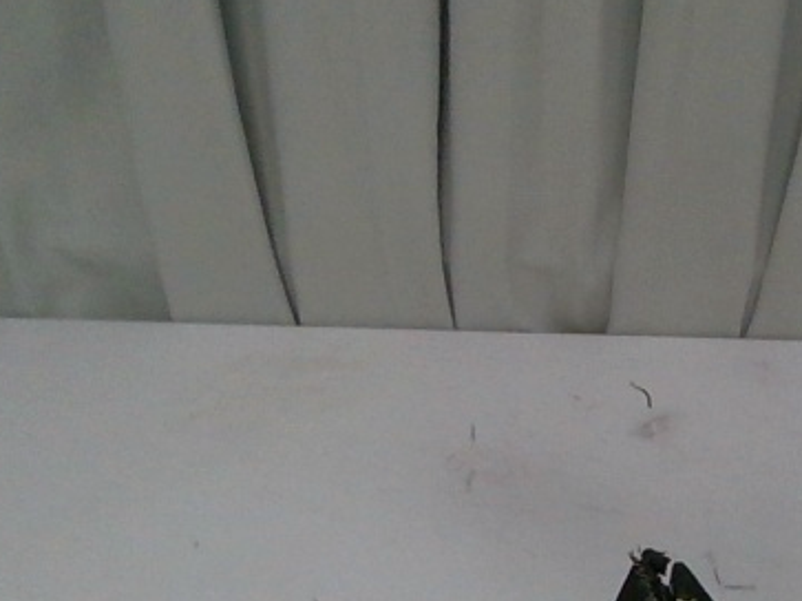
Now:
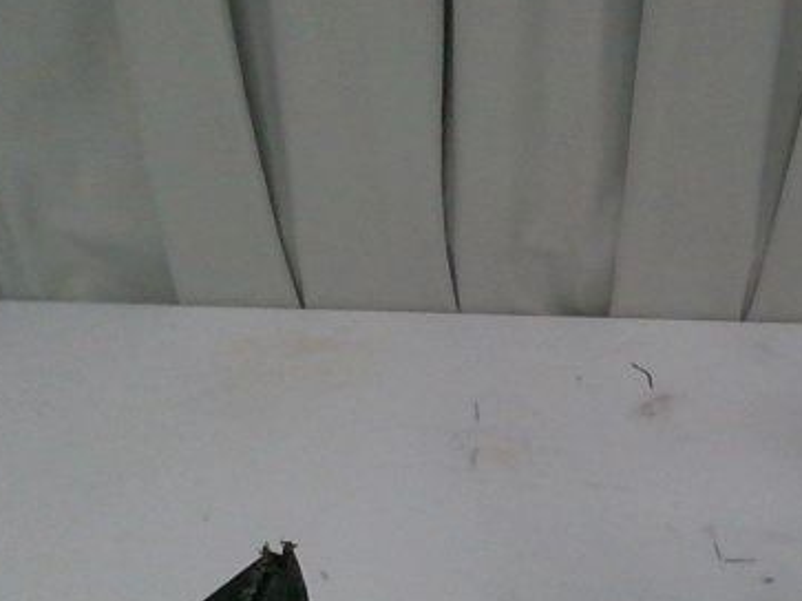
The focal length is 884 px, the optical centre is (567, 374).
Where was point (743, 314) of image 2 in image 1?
[743, 332]
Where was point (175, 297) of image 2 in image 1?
[168, 314]
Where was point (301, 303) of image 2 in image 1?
[296, 320]
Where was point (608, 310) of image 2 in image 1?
[606, 327]
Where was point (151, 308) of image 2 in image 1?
[143, 324]
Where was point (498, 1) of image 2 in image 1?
[494, 17]
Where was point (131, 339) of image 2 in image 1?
[123, 356]
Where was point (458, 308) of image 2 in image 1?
[454, 325]
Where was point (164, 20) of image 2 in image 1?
[156, 37]
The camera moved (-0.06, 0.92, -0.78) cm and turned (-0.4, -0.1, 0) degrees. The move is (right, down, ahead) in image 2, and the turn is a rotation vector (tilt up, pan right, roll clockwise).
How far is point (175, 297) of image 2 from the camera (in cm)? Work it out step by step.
In image 1: (168, 314)
Lens distortion: small
Without the rotation = (168, 314) rotated by (0.4, 0.1, 0) degrees = (170, 308)
Disparity in y = 308 - 297 = 11 px
Pixels from centre = 308 - 374 = -66 px
Depth = (focal length * move down - pixels from centre * move ahead) / disparity = (884 * 0.92 - (-66) * (-0.78)) / 11 = (813.28 - 51.48) / 11 = 761.8 / 11 = 69.3 cm
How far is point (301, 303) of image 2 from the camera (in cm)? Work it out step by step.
In image 1: (296, 320)
Lens distortion: small
Without the rotation = (296, 320) rotated by (0.4, 0.1, 0) degrees = (298, 314)
Disparity in y = 314 - 303 = 11 px
Pixels from centre = 314 - 374 = -60 px
Depth = (focal length * move down - pixels from centre * move ahead) / disparity = (884 * 0.92 - (-60) * (-0.78)) / 11 = (813.28 - 46.8) / 11 = 766.48 / 11 = 69.7 cm
